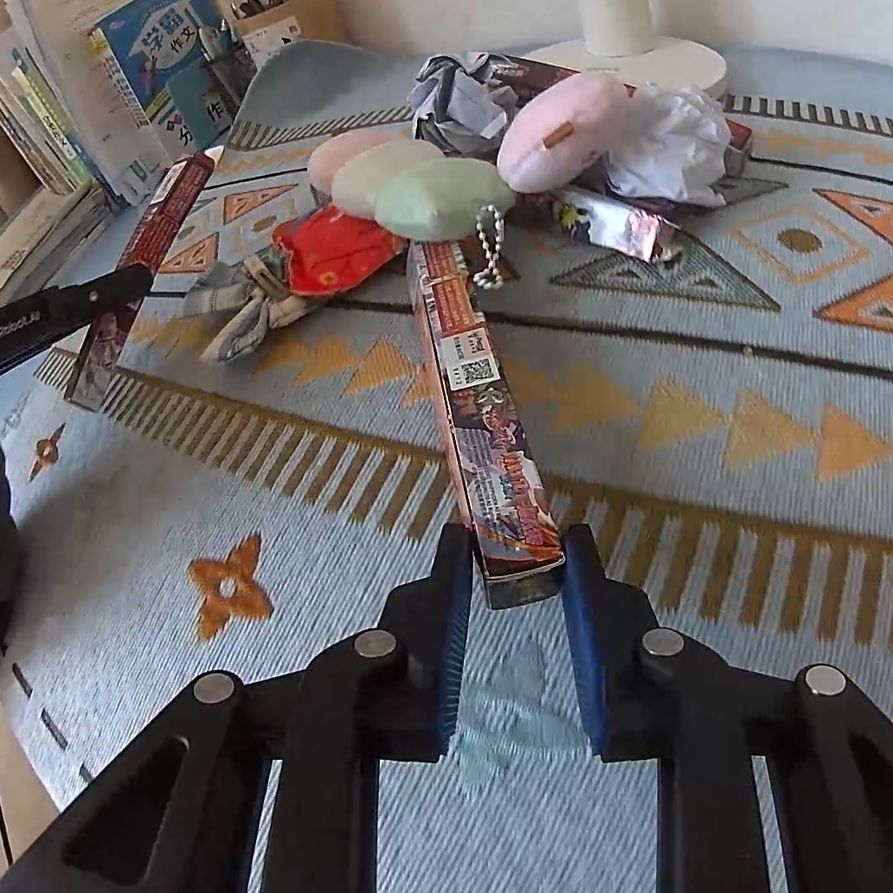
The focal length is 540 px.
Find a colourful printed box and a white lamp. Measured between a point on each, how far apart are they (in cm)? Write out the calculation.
Colourful printed box: pixel (501, 495), depth ~ 12.2 cm
White lamp: pixel (621, 42), depth ~ 29.7 cm
Offset across the image ~ 27.7 cm
Depth offset = 29.7 - 12.2 = 17.5 cm
Distance = sqrt(offset across the image**2 + depth offset**2) = sqrt(27.7**2 + 17.5**2) = 32.8 cm
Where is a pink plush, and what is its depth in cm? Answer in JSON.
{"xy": [573, 120], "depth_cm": 15.4}
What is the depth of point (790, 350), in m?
0.16
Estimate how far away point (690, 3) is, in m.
0.31
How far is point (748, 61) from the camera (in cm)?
30.2
